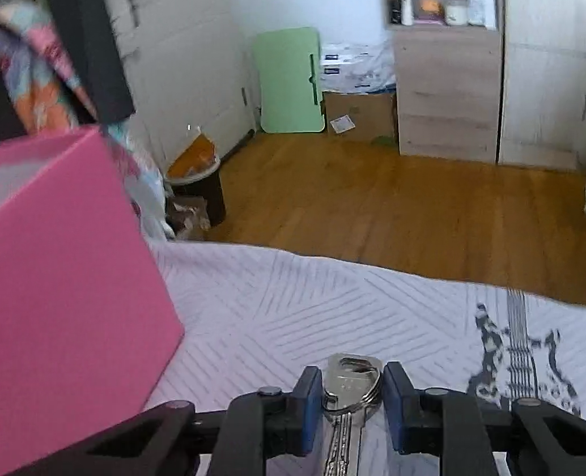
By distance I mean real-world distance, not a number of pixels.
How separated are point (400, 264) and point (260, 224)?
0.59 m

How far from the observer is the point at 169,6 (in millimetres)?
1619

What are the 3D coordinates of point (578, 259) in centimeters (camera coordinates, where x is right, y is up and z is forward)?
(93.9, -5.1, 117.4)

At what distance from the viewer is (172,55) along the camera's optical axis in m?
1.71

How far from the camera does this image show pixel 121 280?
0.554ft

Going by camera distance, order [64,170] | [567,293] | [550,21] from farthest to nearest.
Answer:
[550,21], [567,293], [64,170]

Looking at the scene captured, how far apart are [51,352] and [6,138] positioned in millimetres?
827

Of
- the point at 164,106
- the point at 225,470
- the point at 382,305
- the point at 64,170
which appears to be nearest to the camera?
the point at 225,470

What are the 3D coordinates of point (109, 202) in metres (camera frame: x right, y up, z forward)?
(-0.075, 0.016, 0.160)

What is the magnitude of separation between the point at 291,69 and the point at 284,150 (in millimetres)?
463

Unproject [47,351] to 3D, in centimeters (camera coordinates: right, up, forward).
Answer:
(-9.0, -3.7, 13.0)

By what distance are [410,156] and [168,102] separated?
112.2cm

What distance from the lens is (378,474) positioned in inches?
5.14

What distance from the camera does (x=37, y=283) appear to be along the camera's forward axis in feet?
0.42

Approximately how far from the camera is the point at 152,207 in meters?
1.17

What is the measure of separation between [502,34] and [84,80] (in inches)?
58.56

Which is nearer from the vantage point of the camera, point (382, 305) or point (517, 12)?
point (382, 305)

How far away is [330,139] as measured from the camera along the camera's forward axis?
7.159ft

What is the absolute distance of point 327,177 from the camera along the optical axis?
1870 mm

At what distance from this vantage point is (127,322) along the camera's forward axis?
17.2cm

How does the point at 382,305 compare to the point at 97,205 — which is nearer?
the point at 97,205

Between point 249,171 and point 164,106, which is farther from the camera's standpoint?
point 249,171

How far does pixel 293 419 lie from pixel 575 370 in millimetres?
139
